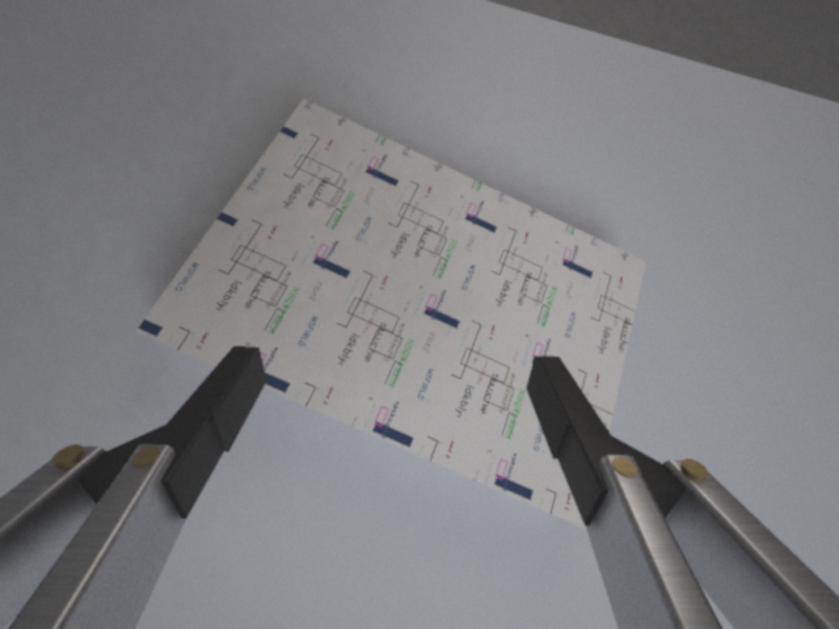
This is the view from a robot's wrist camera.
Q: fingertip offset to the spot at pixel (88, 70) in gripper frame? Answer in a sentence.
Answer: Head 169 millimetres left, 87 millimetres up and 143 millimetres forward.
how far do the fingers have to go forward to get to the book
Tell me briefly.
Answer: 54 millimetres from the fingertips.
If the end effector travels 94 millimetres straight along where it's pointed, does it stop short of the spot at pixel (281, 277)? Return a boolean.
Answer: false
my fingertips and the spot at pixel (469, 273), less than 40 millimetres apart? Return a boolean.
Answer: false
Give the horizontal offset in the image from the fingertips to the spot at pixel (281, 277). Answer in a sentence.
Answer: It comes to 54 millimetres left.
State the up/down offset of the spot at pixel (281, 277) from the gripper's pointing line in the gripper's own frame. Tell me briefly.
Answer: 6 millimetres up relative to the gripper axis.
